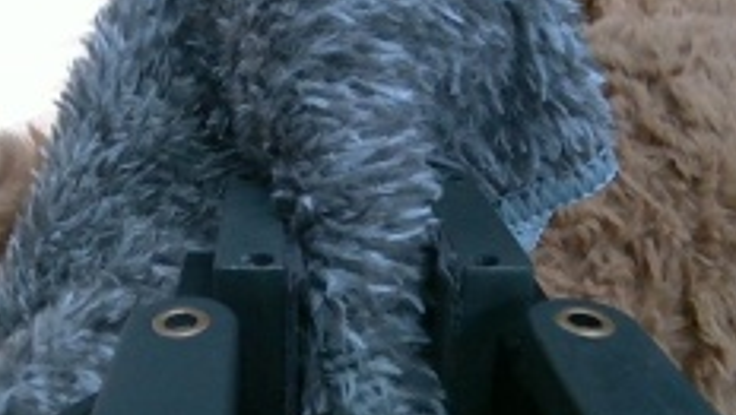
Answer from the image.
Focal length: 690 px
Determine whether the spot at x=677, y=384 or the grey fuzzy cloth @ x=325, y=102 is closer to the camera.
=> the spot at x=677, y=384
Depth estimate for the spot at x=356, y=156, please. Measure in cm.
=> approximately 9.2 centimeters
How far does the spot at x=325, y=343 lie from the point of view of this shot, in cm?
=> approximately 8.6 centimeters
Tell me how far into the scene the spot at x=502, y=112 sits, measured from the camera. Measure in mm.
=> approximately 107 millimeters
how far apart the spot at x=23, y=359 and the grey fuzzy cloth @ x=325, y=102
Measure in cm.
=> approximately 5.6 centimeters
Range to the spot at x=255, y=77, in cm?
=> approximately 9.7 centimeters
